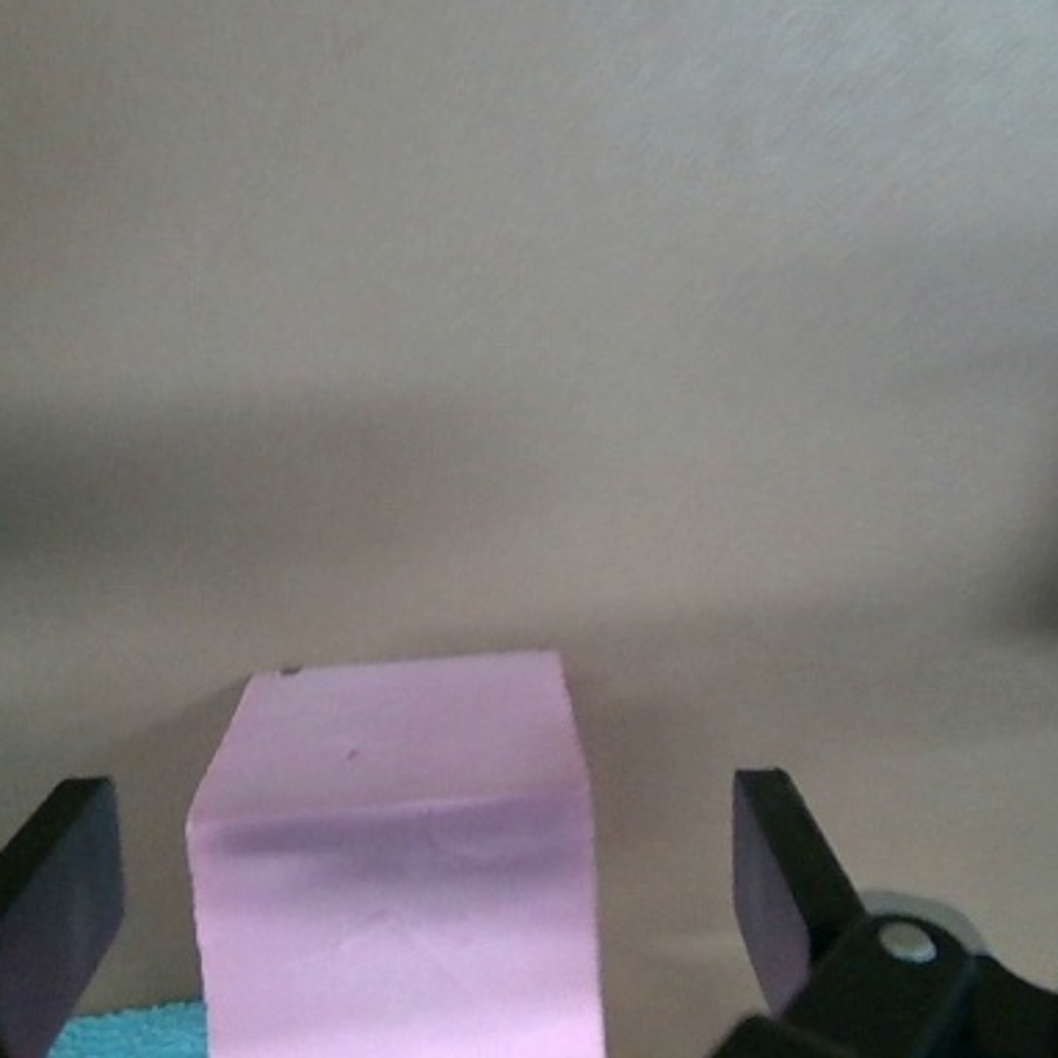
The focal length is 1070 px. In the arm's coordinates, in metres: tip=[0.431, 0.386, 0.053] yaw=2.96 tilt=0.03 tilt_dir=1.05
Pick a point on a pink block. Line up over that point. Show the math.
Pink block: pixel (393, 816)
Where the gripper would land: (430, 788)
Error right in the image ~ -0.004 m
Error up in the image ~ 0.001 m
Image right, in the arm's axes = (cos(yaw), sin(yaw)) = (cos(2.96), sin(2.96)) = (-0.984, 0.181)
Image up, in the arm's axes = (-sin(yaw), cos(yaw)) = (-0.181, -0.984)
Move = error right * image right + error up * image up = -0.004 * (-0.984, 0.181) + 0.001 * (-0.181, -0.984) = (0.004, -0.002) m
New position = tip + move = (0.431, 0.386) + (0.004, -0.002) = (0.435, 0.384) m
Length of the move = sqrt(0.004**2 + (-0.002)**2) = 0.004 m
Already lined up (within 0.02 m)? 0.004 < 0.02, so yes
